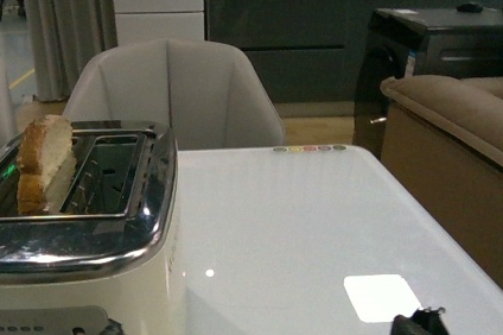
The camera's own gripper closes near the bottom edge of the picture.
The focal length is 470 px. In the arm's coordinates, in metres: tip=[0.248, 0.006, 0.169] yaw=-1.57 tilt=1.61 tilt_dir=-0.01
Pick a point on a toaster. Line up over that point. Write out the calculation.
Toaster: at (55, 290)
Where the gripper would land: below the image
Offset right in the image ≈ -0.087 m
Offset up in the image ≈ 0.129 m
Image right, in the arm's axes = (cos(yaw), sin(yaw)) = (cos(-1.57), sin(-1.57)) = (0.001, -1.000)
Image up, in the arm's axes = (-sin(yaw), cos(yaw)) = (1.000, 0.001)
Move = offset right * image right + offset up * image up = -0.087 * (0.001, -1.000) + 0.129 * (1.000, 0.001) = (0.129, 0.087) m
Target = tip + move = (0.248, 0.006) + (0.129, 0.087) = (0.377, 0.093) m
Distance to move = sqrt(0.129^2 + 0.087^2) = 0.156 m
Already lined up (within 0.02 m)? 0.156 >= 0.02, so no
